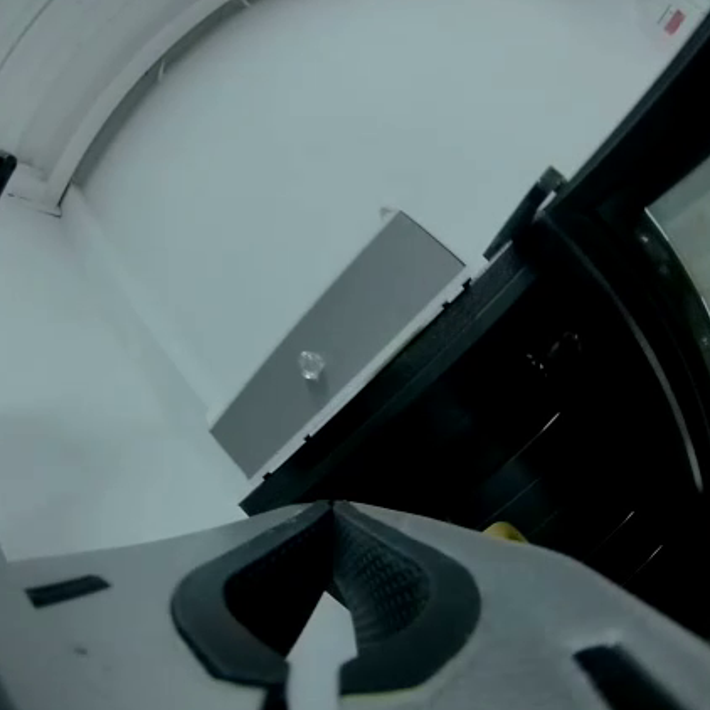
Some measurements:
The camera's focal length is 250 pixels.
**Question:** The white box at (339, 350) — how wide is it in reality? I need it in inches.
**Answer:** 2.6 inches

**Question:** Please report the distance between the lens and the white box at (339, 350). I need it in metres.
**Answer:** 0.178 metres

